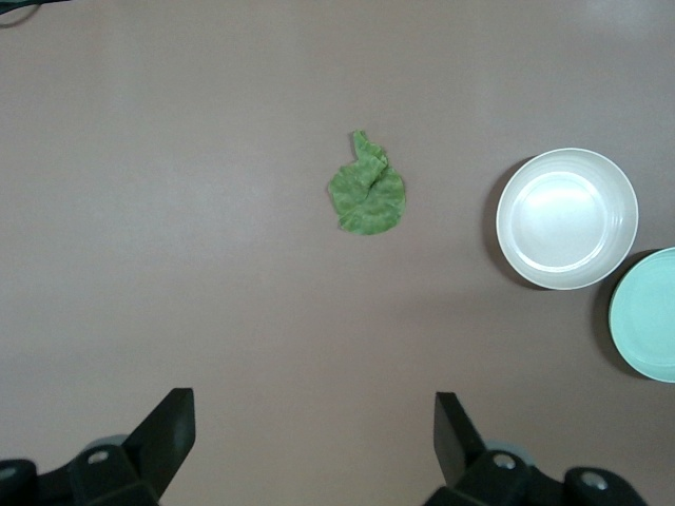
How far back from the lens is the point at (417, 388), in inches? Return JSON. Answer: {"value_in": 24.3}
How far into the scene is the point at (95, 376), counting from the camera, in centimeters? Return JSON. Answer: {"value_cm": 62.1}
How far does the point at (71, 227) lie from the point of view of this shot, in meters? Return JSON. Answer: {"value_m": 0.602}
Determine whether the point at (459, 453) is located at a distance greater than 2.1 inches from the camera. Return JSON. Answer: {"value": true}
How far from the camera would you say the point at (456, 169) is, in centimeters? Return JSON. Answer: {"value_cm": 58.9}
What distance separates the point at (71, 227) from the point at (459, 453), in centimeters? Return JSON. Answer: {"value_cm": 66.0}
